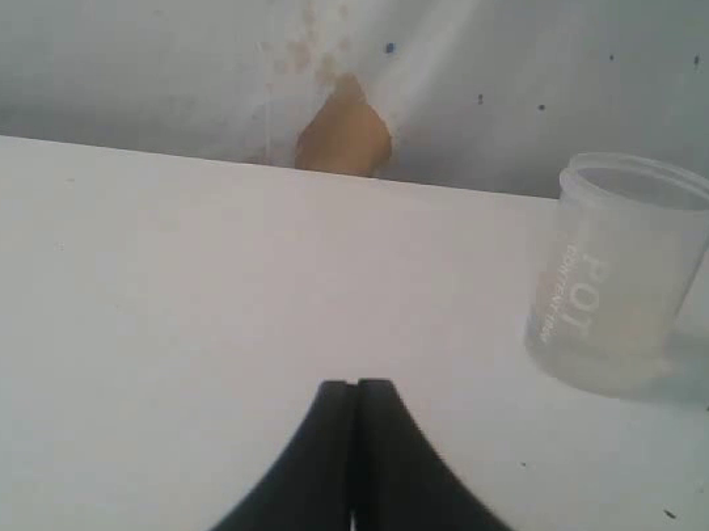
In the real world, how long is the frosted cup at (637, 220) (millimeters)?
I'd guess 167 mm.

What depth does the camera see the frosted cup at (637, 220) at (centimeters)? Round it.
37 cm or so.

